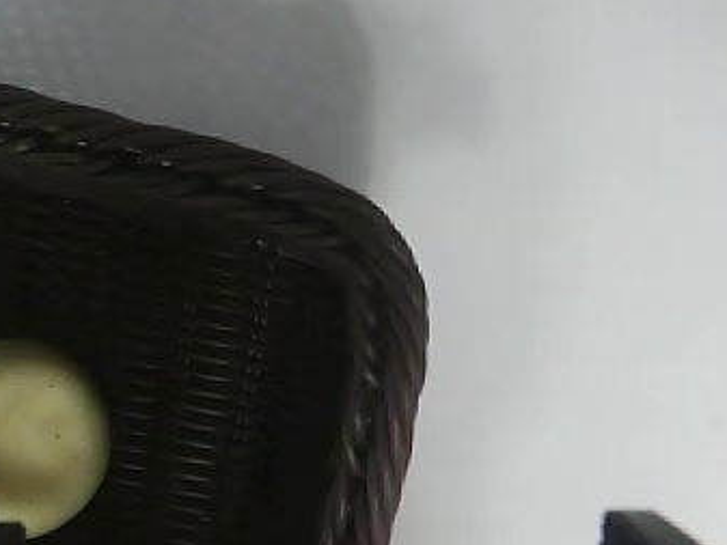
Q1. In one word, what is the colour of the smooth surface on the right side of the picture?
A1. White

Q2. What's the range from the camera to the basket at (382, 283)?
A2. 0.232 metres

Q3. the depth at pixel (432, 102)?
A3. 0.328 metres

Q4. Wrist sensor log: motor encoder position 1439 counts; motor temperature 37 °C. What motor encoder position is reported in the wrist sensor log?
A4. 1439 counts

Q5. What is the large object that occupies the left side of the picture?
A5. A woven basket

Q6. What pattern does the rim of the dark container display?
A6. The rim displays a twisted, rope-like pattern of diagonal strands.

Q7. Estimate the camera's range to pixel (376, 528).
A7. 0.237 metres

